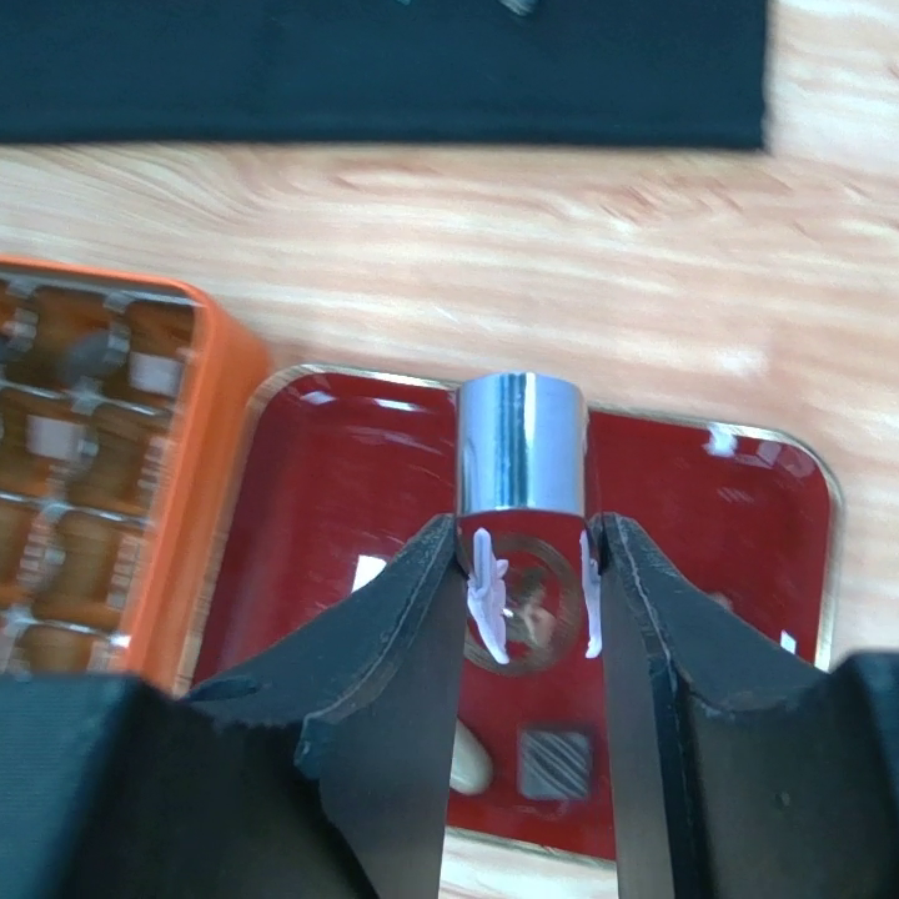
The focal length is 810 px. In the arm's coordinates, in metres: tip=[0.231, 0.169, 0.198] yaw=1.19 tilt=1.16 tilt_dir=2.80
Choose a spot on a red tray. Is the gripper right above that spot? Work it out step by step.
Red tray: pixel (724, 485)
Going straight down, the gripper lands at: (525, 538)
Gap right in the image ≈ 0.062 m
Gap up in the image ≈ 0.050 m
Image right, in the arm's axes = (cos(yaw), sin(yaw)) = (cos(1.19), sin(1.19)) = (0.372, 0.928)
Image up, in the arm's axes = (-sin(yaw), cos(yaw)) = (-0.928, 0.372)
Move = gap right · image right + gap up · image up = 0.062 · (0.372, 0.928) + 0.050 · (-0.928, 0.372) = (-0.023, 0.076) m
Target = tip + move = (0.231, 0.169) + (-0.023, 0.076) = (0.208, 0.245) m
Distance to move = √((-0.023)² + 0.076²) = 0.079 m
Lined up (within 0.02 m)? 0.079 ≥ 0.02, so no
